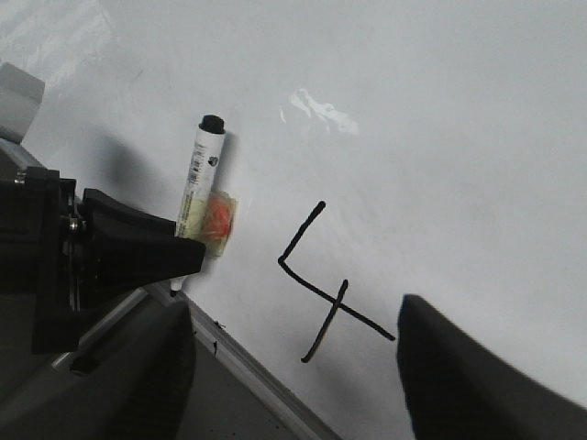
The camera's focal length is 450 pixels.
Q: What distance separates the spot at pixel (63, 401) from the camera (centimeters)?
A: 7.0 cm.
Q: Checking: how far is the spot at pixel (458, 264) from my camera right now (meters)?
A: 0.215 m.
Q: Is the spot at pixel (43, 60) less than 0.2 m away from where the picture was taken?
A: No
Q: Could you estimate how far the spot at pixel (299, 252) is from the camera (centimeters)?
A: Depth: 26.8 cm.
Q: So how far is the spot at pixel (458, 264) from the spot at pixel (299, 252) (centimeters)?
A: Roughly 9.2 cm.
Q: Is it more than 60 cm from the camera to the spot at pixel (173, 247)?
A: No
